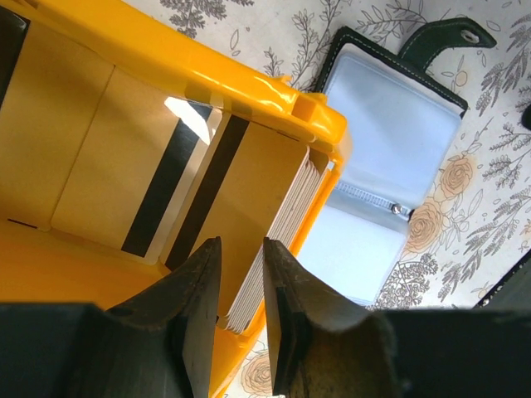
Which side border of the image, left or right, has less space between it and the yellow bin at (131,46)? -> left
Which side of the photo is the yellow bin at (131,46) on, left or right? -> left
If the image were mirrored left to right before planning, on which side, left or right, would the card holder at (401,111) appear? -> left
